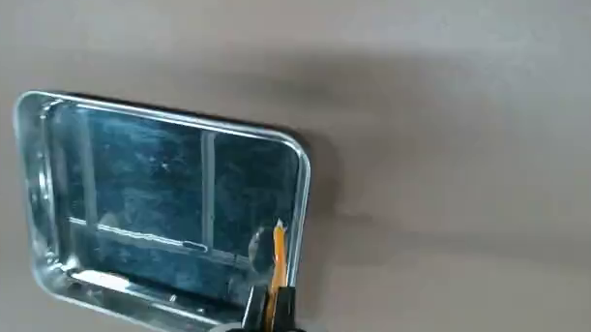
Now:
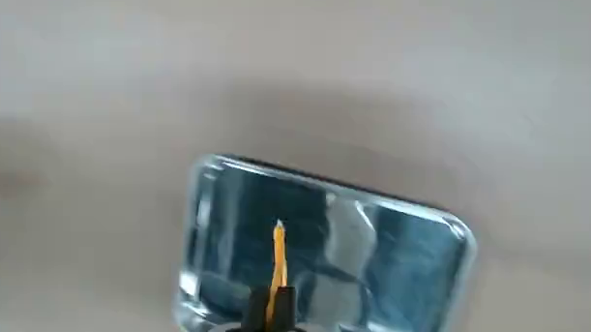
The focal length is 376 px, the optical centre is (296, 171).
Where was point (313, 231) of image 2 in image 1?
[158, 170]
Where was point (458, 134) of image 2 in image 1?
[289, 34]
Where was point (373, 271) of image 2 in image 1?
[226, 209]
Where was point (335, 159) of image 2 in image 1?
[165, 83]
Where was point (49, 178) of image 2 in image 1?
out of view
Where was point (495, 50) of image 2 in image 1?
out of view
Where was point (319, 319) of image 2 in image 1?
[183, 269]
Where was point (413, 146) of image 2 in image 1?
[244, 57]
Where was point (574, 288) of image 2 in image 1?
[439, 210]
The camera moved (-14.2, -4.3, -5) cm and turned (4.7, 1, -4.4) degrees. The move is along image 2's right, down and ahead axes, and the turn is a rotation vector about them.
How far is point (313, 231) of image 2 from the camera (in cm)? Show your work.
Same point in image 1: (158, 170)
Lens distortion: small
With the camera's turn undone = (158, 170) rotated by (-4.7, -1, 4.4) degrees = (150, 190)
Disparity in x = 150 - 313 = -163 px
Pixels from centre = 150 - 296 = -146 px
Depth = (focal length · move right - pixels from centre · move ahead) / disparity = (376 · (-14.2) - (-146) · (-5)) / (-163) = (-5339.2 - 730) / (-163) = -6069.2 / (-163) = 37.2 cm
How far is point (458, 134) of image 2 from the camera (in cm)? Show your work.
Same point in image 1: (289, 34)
Lens distortion: small
With the camera's turn undone = (289, 34) rotated by (-4.7, -1, 4.4) degrees = (292, 68)
Disparity in x = 292 - 458 = -166 px
Pixels from centre = 292 - 296 = -4 px
Depth = (focal length · move right - pixels from centre · move ahead) / disparity = (376 · (-14.2) - (-4) · (-5)) / (-166) = (-5339.2 - 20) / (-166) = -5359.2 / (-166) = 32.3 cm
